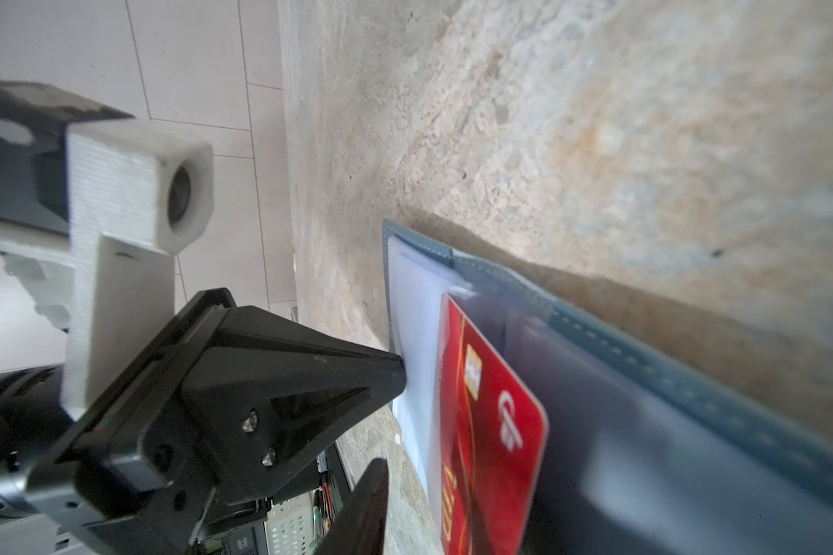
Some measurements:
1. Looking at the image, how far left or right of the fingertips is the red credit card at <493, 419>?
right 15 mm
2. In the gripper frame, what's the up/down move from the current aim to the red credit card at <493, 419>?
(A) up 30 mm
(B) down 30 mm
A
